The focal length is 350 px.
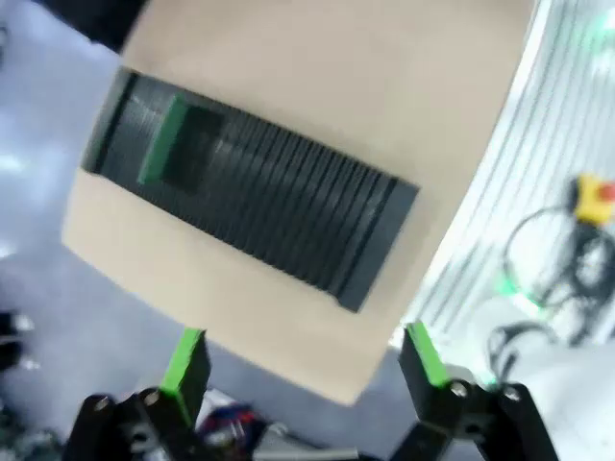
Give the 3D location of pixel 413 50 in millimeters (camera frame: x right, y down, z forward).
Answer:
(148, -257, 422)

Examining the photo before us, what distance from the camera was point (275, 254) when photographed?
461mm

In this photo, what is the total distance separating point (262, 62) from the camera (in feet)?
1.500

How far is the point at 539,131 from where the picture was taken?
0.532 metres

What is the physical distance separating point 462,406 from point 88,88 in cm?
202.4

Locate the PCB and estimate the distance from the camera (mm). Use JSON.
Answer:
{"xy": [160, 141], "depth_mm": 422}

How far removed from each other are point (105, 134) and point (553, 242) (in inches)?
31.67

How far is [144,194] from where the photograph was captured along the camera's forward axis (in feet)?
1.598

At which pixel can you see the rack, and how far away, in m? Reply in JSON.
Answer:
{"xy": [260, 192], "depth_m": 0.455}

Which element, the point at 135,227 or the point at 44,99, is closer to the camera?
the point at 135,227

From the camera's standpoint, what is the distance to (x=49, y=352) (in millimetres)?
1788

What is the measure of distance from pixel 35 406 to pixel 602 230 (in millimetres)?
3428

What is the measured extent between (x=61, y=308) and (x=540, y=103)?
2353mm

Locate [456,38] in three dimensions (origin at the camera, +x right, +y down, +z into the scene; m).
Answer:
(0.213, -0.280, 0.409)

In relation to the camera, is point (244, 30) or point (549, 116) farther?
point (549, 116)

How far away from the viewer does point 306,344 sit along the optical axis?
48.5 cm

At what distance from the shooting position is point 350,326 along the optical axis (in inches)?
18.62

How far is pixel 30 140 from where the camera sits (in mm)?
1588

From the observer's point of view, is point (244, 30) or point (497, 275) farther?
point (497, 275)
